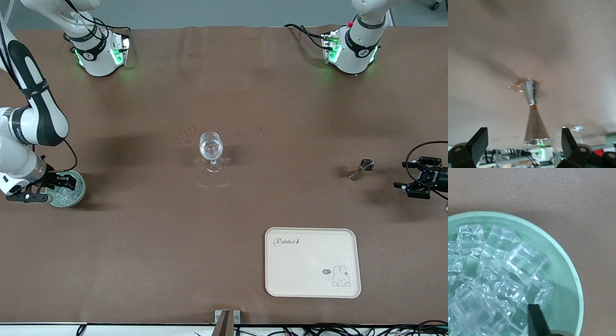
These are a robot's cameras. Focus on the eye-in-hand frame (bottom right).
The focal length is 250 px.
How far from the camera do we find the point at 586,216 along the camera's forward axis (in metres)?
0.215

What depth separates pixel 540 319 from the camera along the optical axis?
140 mm

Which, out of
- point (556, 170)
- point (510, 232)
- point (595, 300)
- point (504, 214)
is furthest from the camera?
point (595, 300)

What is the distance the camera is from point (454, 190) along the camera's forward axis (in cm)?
19.3

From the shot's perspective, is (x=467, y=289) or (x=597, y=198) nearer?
(x=467, y=289)

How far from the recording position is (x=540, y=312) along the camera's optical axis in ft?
0.484

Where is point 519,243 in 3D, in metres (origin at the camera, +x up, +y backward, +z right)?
(0.007, -0.180, -0.009)

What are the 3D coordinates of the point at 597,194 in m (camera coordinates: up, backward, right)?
(0.048, -0.212, 0.053)

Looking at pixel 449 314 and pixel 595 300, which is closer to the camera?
pixel 449 314

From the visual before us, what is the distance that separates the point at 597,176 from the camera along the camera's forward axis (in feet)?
0.684

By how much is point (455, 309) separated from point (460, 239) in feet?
0.172

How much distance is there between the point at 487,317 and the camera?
0.189 metres

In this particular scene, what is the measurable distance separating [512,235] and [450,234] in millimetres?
45

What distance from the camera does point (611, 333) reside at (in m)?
0.241

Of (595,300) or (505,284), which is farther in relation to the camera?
(595,300)

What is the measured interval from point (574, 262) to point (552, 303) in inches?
1.95

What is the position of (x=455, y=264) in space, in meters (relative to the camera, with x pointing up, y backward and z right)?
(-0.009, -0.180, -0.057)

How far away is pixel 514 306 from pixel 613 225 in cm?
10.7

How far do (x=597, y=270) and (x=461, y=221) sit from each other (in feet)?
0.422

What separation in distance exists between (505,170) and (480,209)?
3.8cm

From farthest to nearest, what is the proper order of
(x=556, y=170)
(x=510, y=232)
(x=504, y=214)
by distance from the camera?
(x=556, y=170) > (x=510, y=232) > (x=504, y=214)

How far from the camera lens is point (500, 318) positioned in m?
0.191

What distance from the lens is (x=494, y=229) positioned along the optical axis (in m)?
0.174
